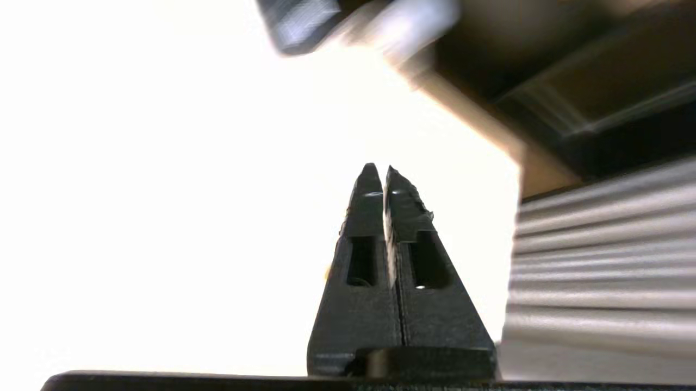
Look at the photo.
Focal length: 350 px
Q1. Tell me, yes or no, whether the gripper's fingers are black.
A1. yes

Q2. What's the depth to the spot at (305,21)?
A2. 348 mm

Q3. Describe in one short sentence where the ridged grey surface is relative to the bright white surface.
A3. The ridged grey surface is next to the bright white surface, on its right.

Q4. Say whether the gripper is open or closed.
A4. nearly closed

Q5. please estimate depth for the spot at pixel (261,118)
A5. 339 mm

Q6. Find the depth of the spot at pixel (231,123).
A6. 323 mm

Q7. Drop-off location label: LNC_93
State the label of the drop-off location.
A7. LNC_93

